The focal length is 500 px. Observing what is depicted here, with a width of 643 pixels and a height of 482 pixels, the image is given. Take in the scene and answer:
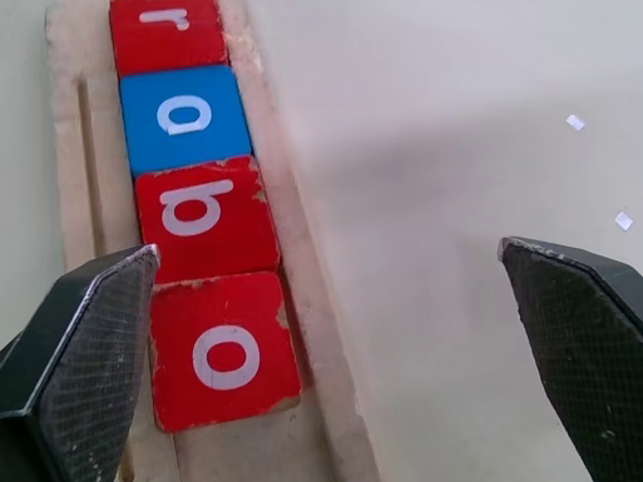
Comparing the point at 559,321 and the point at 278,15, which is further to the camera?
the point at 278,15

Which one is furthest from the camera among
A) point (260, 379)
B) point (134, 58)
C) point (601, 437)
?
point (134, 58)

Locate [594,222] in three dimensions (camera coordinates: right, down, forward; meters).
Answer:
(0.074, -0.005, 0.139)

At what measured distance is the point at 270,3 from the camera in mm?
155

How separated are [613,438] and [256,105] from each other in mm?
110

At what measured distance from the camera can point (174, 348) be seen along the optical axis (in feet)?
0.348

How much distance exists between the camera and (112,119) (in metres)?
0.131

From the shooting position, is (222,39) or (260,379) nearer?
(260,379)

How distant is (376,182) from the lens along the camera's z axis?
13.6cm

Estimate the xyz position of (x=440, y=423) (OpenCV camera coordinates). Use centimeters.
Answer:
(2.7, 4.1, 11.5)

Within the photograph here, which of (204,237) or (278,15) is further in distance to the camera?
(278,15)

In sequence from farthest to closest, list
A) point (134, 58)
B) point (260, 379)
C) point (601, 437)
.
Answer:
point (134, 58) > point (260, 379) > point (601, 437)

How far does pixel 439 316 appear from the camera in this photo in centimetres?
12.4

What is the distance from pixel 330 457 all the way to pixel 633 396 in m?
0.062

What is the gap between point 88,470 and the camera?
0.063m

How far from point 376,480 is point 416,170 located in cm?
7.8

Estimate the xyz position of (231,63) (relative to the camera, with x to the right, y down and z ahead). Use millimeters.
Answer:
(-27, -53, 143)

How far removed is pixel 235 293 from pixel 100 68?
8.0cm

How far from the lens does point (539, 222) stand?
137mm

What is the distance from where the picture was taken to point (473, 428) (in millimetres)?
114

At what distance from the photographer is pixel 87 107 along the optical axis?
0.132 meters

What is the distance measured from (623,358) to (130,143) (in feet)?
0.373
